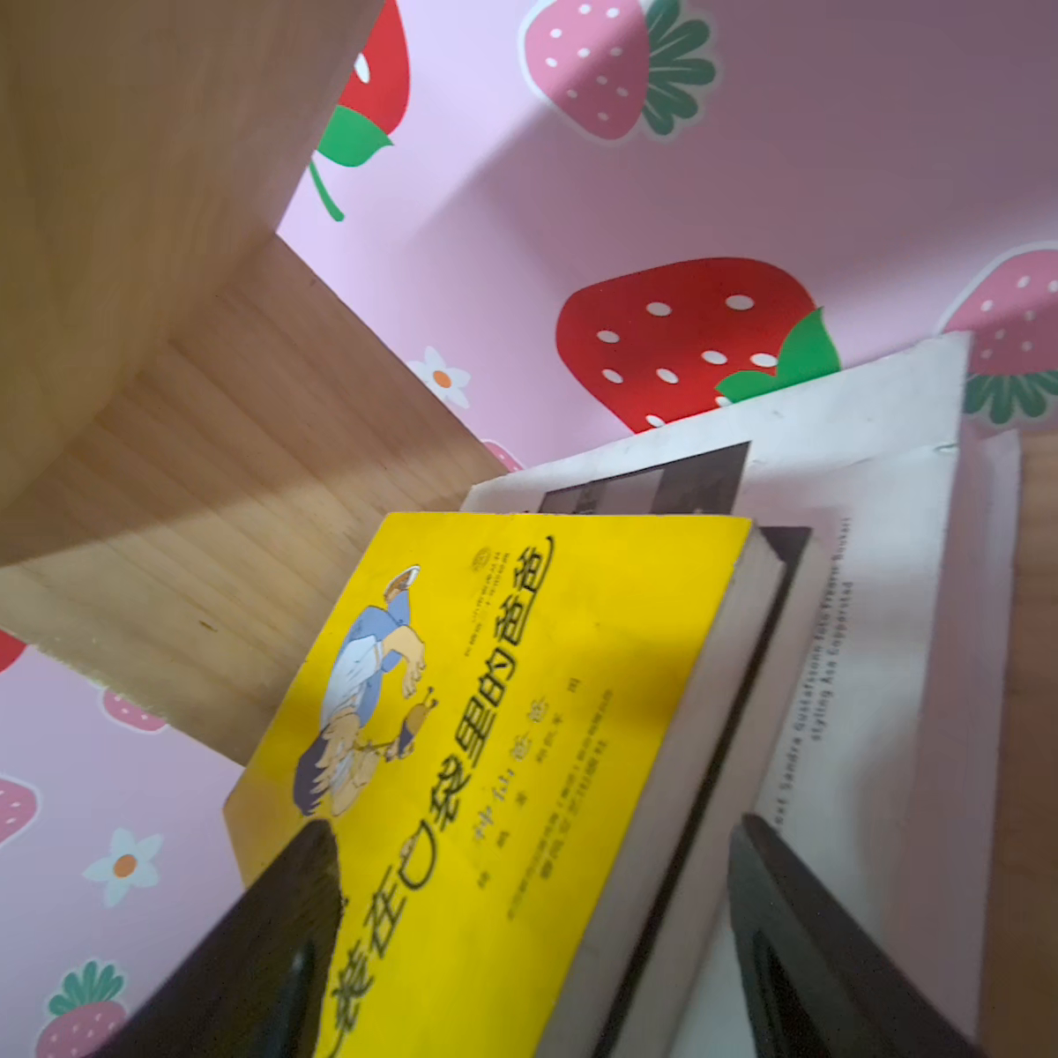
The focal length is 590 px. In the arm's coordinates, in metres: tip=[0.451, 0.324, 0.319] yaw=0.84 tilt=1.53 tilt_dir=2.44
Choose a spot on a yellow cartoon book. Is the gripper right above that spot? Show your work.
Yellow cartoon book: at (499, 725)
Spot straight below the gripper: (715, 998)
Offset right in the picture ≈ -0.027 m
Offset up in the picture ≈ 0.055 m
Picture right, in the arm's axes = (cos(yaw), sin(yaw)) = (cos(0.84), sin(0.84)) = (0.667, 0.745)
Picture up, in the arm's axes = (-sin(yaw), cos(yaw)) = (-0.745, 0.667)
Move = offset right · picture right + offset up · picture up = -0.027 · (0.667, 0.745) + 0.055 · (-0.745, 0.667) = (-0.059, 0.017) m
New position = tip + move = (0.451, 0.324) + (-0.059, 0.017) = (0.392, 0.341) m
Length of the move = √((-0.059)² + 0.017²) = 0.061 m
Lined up (within 0.02 m)? 0.061 ≥ 0.02, so no
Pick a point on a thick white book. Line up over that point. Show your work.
Thick white book: at (863, 755)
Spot straight below the gripper: (715, 998)
Offset right in the picture ≈ 0.047 m
Offset up in the picture ≈ 0.026 m
Picture right, in the arm's axes = (cos(yaw), sin(yaw)) = (cos(0.84), sin(0.84)) = (0.667, 0.745)
Picture up, in the arm's axes = (-sin(yaw), cos(yaw)) = (-0.745, 0.667)
Move = offset right · picture right + offset up · picture up = 0.047 · (0.667, 0.745) + 0.026 · (-0.745, 0.667) = (0.012, 0.052) m
New position = tip + move = (0.451, 0.324) + (0.012, 0.052) = (0.463, 0.376) m
Length of the move = √(0.012² + 0.052²) = 0.053 m
Lined up already (within 0.02 m)? 0.053 ≥ 0.02, so no
